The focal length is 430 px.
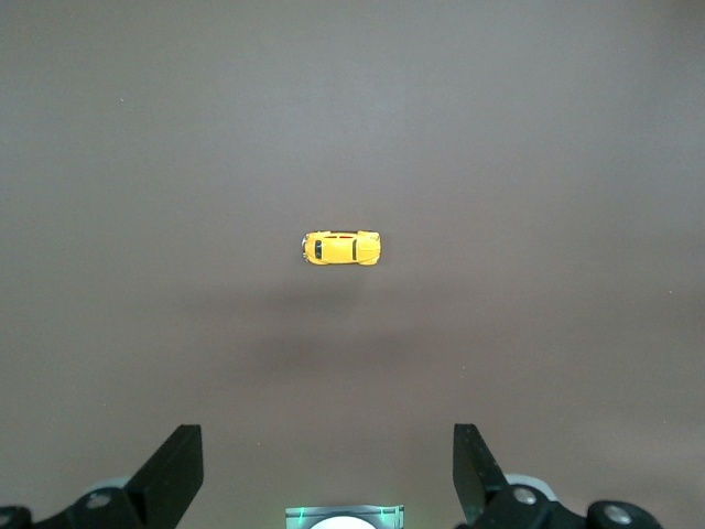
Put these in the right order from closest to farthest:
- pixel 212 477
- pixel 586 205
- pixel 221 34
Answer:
1. pixel 221 34
2. pixel 586 205
3. pixel 212 477

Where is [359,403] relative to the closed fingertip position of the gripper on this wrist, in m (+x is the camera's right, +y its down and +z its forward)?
(0.016, 0.148, 0.502)

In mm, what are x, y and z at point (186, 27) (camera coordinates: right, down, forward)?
(-221, -317, 554)

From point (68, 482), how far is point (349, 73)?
0.755m

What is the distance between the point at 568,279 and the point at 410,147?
311 millimetres

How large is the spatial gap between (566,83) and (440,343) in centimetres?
41.1

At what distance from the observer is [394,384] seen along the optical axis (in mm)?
662

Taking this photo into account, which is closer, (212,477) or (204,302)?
(204,302)

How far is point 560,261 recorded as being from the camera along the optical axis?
0.636 meters

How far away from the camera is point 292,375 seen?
652 millimetres

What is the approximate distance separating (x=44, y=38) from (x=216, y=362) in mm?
489

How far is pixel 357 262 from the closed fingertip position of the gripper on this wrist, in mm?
440

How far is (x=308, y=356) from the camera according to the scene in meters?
0.648

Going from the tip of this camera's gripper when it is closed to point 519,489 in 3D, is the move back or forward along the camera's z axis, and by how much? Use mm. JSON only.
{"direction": "back", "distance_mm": 61}

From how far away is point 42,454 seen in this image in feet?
2.165

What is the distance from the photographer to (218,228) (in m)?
0.606

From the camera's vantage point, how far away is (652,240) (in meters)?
0.635

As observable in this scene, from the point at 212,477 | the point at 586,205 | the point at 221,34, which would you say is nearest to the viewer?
the point at 221,34

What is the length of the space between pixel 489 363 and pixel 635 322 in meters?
0.236

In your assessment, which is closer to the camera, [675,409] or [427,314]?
[427,314]

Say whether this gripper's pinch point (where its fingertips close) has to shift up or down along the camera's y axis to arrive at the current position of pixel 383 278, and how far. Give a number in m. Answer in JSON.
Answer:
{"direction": "up", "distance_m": 0.049}

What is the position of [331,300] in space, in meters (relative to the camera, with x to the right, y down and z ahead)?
(-0.037, 0.046, 0.633)

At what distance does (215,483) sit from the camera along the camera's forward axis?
0.682 meters

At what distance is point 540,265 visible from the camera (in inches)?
25.02

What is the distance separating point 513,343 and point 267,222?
0.415 metres

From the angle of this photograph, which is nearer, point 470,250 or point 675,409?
point 470,250

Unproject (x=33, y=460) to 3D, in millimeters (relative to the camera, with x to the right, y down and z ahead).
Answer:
(-503, 298, 661)
